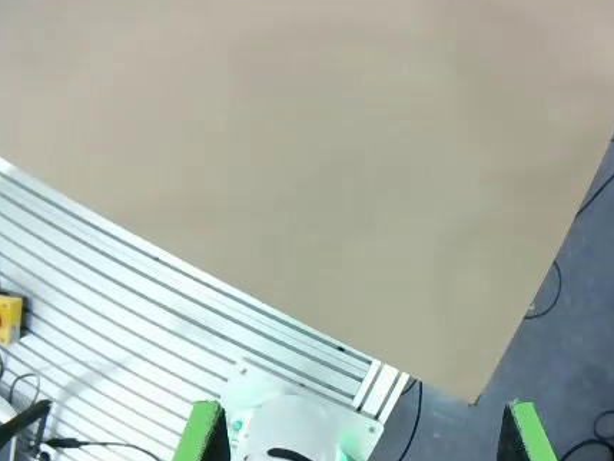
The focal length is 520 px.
Range to the spot at pixel (440,345) (centimeters)?
=> Approx. 59.6 cm.
Can you tell if the spot at pixel (367,367) is closer to the camera than the spot at pixel (193,139)?
=> No.
Estimate the real-world distance between the spot at pixel (440,345) and the spot at pixel (367,367). Give it in centimeters.
=> Approx. 17.4 cm.
Judging from the image, how far is the spot at pixel (467,352) from the spot at pixel (116,115) (centimeters)?
=> Approx. 52.3 cm.
Distance of the spot at pixel (50,2) from the lens (centimeters)?
=> Approx. 61.6 cm.
